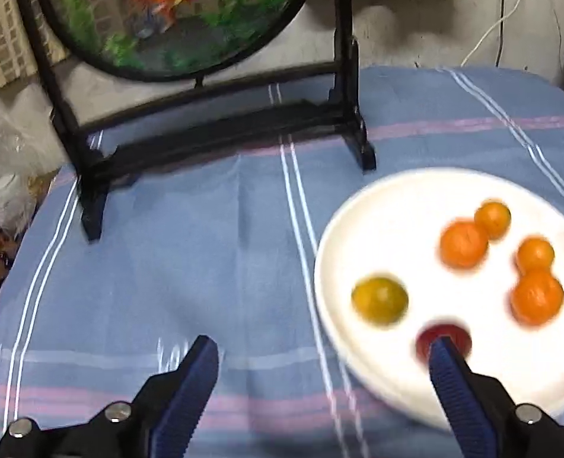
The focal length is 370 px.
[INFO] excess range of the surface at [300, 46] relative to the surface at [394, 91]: 47 cm.
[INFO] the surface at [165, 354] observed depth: 27 cm.
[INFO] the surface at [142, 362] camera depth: 27 cm.
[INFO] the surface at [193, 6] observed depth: 32 cm.
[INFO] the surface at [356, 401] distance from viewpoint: 23 cm.
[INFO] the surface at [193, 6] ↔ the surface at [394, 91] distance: 33 cm.
